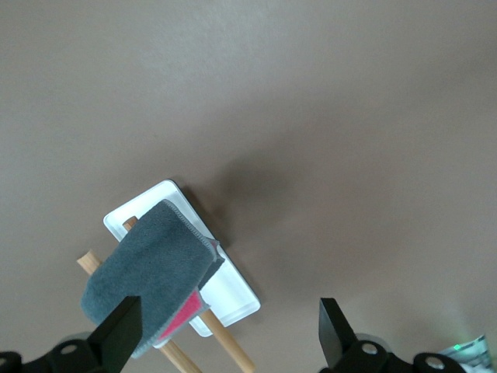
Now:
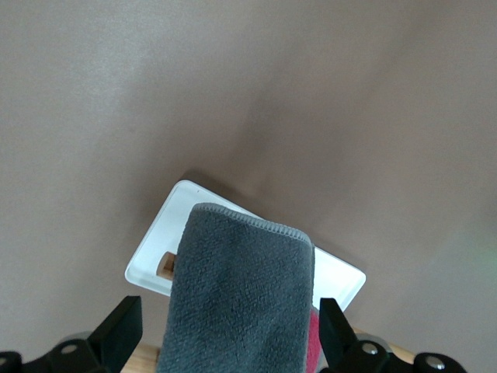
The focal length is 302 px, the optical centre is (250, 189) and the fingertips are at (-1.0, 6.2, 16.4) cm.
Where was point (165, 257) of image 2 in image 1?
[131, 218]
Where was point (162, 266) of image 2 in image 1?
[127, 222]
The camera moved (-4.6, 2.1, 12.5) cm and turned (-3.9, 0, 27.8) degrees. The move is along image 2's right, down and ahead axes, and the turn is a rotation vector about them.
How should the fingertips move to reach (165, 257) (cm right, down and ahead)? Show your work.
In image 1: (131, 218)
Lens distortion: small
With the camera's turn undone = (131, 218) rotated by (3.9, 0, -27.8) degrees = (154, 250)
Disparity in x = 154 - 165 = -11 px
Pixels from centre = 154 - 250 = -96 px
Depth = (focal length * move right - pixels from centre * move ahead) / disparity = (302 * (-4.6) - (-96) * 12.5) / (-11) = (-1389.2 - (-1200)) / (-11) = -189.2 / (-11) = 17.2 cm
Right of the camera = (x - centre x) * depth / focal length = (165 - 250) * 17.2 / 302 = -4.8 cm
Down from the camera = (y - centre y) * depth / focal length = (257 - 189) * 17.2 / 302 = 3.9 cm
From the fingertips = (right, down, depth) - fingertips = (-4.8, 3.9, 17.2) - (-1.0, 6.2, 16.4) = (-3.8, -2.3, 0.8) cm
Would the fingertips close on that exact spot? no
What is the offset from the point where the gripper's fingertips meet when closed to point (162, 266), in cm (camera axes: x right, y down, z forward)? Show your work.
In image 1: (127, 222)
Lens distortion: small
With the camera's turn undone = (127, 222) rotated by (3.9, 0, -27.8) degrees = (153, 255)
Disparity in y = 255 - 266 = -11 px
Pixels from centre = 255 - 189 = 66 px
Depth = (focal length * move down - pixels from centre * move ahead) / disparity = (302 * 2.1 - 66 * 12.5) / (-11) = (634.2 - 825) / (-11) = -190.8 / (-11) = 17.3 cm
Right of the camera = (x - centre x) * depth / focal length = (162 - 250) * 17.3 / 302 = -5.0 cm
Down from the camera = (y - centre y) * depth / focal length = (266 - 189) * 17.3 / 302 = 4.4 cm
From the fingertips = (right, down, depth) - fingertips = (-5.0, 4.4, 17.3) - (-1.0, 6.2, 16.4) = (-4.0, -1.8, 0.9) cm
Would the fingertips close on that exact spot? maybe
